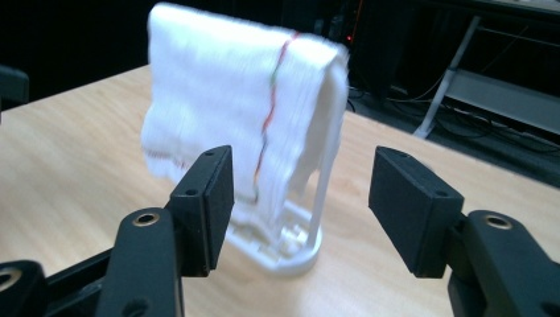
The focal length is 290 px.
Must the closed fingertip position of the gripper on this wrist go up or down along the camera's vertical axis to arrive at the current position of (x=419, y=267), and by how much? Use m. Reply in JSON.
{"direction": "down", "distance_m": 0.023}

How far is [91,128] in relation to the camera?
1.369ft

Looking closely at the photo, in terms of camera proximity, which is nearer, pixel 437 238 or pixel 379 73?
pixel 437 238

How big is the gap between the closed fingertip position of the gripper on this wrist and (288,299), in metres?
0.18

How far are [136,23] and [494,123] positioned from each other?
2.02 meters

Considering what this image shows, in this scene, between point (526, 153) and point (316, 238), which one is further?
point (526, 153)

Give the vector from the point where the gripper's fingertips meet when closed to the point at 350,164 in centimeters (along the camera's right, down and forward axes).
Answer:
(8.7, 0.2, 27.6)

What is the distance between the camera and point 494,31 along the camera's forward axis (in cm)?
139.6

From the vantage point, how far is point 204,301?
0.788 feet

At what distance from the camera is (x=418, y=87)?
1891mm

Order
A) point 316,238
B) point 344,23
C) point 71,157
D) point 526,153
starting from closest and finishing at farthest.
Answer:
1. point 316,238
2. point 71,157
3. point 526,153
4. point 344,23

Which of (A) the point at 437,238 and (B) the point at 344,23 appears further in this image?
(B) the point at 344,23

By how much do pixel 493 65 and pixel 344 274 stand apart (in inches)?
69.28

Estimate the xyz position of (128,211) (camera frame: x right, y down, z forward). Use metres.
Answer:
(-0.162, 0.058, 0.307)

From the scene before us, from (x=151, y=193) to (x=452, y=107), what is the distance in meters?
1.99

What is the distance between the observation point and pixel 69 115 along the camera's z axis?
17.28 inches

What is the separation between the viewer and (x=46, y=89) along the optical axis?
102.4cm

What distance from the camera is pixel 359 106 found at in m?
1.84

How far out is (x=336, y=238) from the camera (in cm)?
29.6

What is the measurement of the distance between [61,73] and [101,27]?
8.82 inches

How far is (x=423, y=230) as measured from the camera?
0.07 meters

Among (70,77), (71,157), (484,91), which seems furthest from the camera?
(484,91)

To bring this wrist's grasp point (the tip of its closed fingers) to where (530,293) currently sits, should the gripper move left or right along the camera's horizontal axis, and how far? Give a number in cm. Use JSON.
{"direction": "right", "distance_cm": 3.3}

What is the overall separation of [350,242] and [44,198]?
0.34 metres

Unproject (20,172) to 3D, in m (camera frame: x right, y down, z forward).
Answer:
(-0.312, 0.017, 0.343)

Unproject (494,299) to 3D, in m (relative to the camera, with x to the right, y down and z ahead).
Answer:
(0.038, 0.025, 0.051)

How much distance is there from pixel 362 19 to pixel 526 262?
2053 mm
